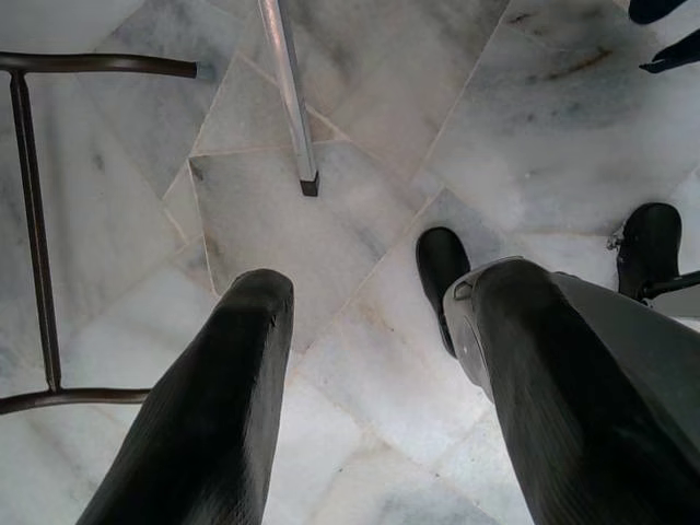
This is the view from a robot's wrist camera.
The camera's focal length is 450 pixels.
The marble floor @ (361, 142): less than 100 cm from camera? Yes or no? Yes
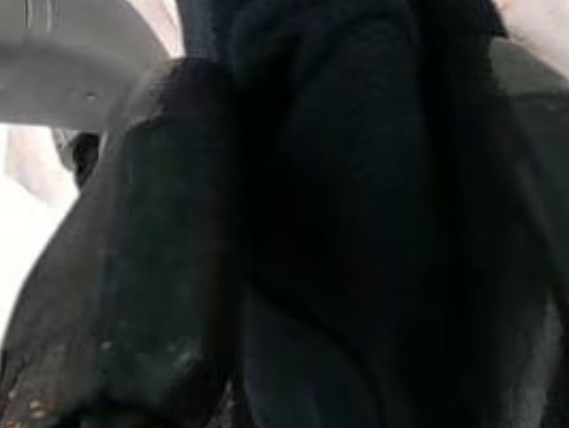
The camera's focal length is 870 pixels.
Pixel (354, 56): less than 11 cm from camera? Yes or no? Yes
